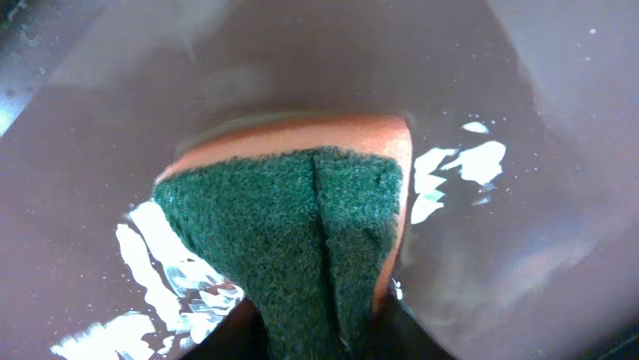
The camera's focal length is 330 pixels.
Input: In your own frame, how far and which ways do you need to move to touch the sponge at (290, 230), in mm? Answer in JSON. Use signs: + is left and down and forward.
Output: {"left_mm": 5, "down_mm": -35, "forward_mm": -17}
